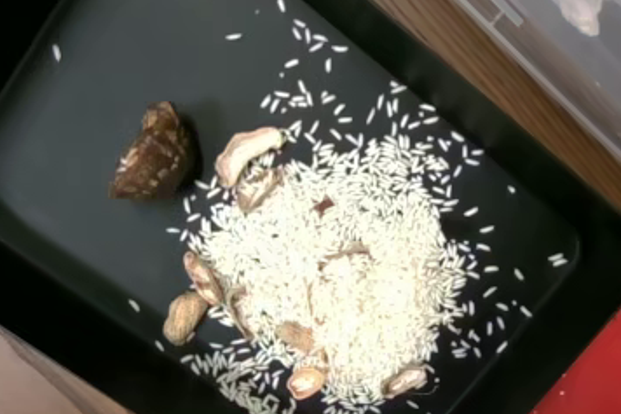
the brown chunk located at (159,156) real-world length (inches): 1.4
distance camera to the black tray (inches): 9.5
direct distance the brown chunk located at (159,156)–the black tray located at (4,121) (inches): 3.2
